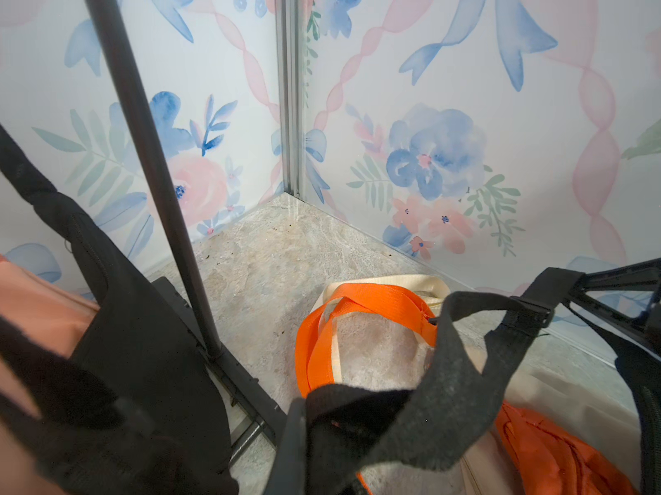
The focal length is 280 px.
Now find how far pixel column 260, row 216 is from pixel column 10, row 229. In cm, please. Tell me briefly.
The real-world distance between pixel column 10, row 229 and pixel column 260, row 216 is approximately 34.5 cm.
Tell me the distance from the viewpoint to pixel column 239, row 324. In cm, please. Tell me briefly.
Pixel column 239, row 324 has a depth from the camera of 37.5 cm.
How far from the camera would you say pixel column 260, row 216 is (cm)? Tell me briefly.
Pixel column 260, row 216 has a depth from the camera of 54.9 cm.
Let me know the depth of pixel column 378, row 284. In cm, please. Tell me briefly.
The distance between the lens and pixel column 378, row 284 is 36.5 cm.
